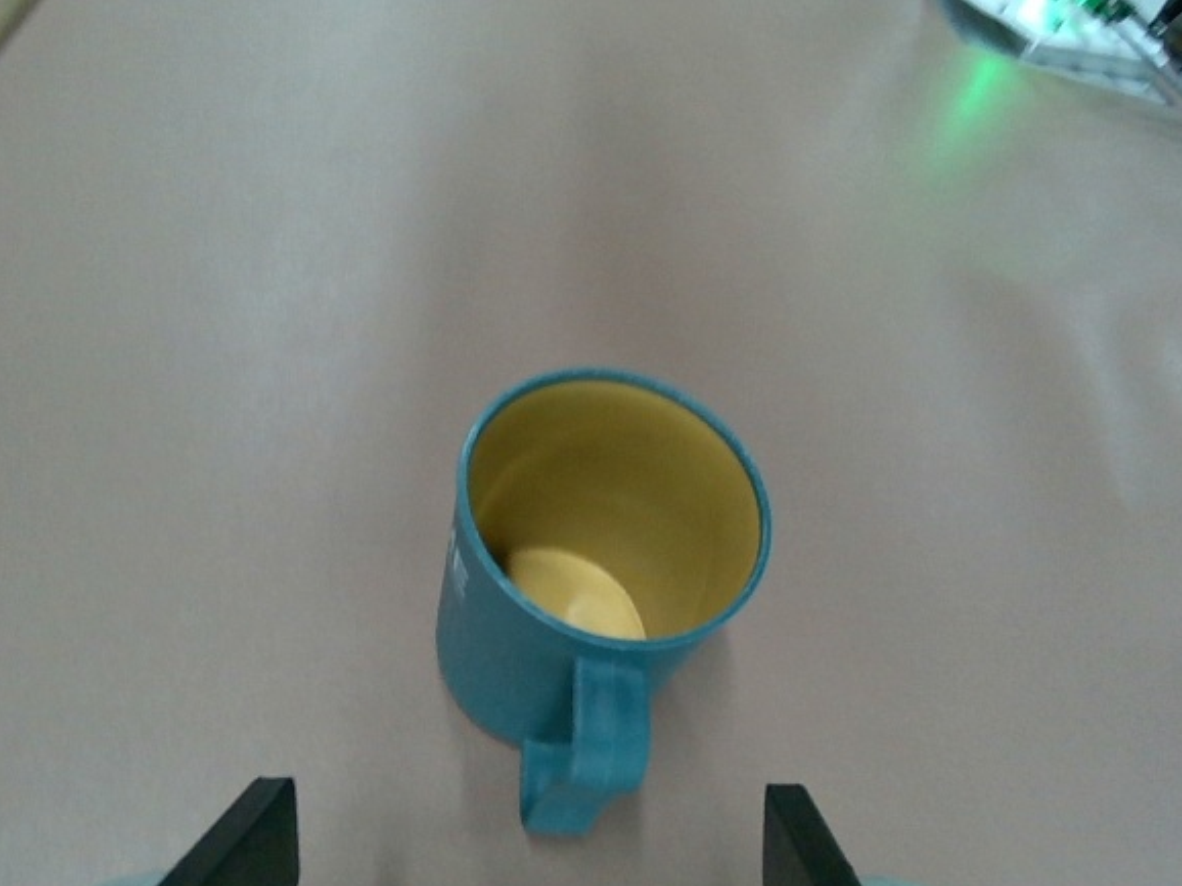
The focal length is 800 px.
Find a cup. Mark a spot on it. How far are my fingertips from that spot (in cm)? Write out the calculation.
Where the fingertips would meet: at (533, 797), depth ~ 16.4 cm
Cup: at (610, 535), depth ~ 27.7 cm
Forward = object depth - fingertip depth = 27.7 - 16.4 = 11.3 cm
Right of the fingertips ~ 2.0 cm
Down from the fingertips ~ -4.9 cm
Total distance = sqrt(forward**2 + right**2 + down**2) = sqrt(11.3**2 + 2.0**2 + (-4.9)**2) = 12.5 cm
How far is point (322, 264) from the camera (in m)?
0.348
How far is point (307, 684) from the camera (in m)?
0.246
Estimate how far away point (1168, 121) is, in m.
0.692
